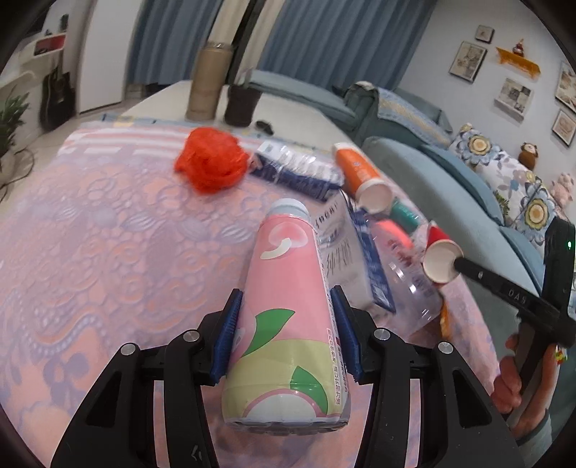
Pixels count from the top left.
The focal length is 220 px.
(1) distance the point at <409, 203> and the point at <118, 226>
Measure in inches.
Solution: Straight-line distance, the point at <409, 203> to the point at <118, 226>: 20.8 inches.
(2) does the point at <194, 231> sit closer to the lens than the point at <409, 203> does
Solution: yes
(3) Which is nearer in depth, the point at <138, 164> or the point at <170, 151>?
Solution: Of the point at <138, 164> and the point at <170, 151>, the one in front from the camera's view is the point at <138, 164>.
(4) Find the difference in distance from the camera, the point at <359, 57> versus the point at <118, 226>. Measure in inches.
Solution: Along the optical axis, the point at <359, 57> is offset behind the point at <118, 226> by 56.5 inches.
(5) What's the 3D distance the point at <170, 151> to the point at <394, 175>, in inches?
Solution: The distance of the point at <170, 151> from the point at <394, 175> is about 35.6 inches.
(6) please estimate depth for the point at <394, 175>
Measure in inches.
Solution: The depth of the point at <394, 175> is 35.0 inches.
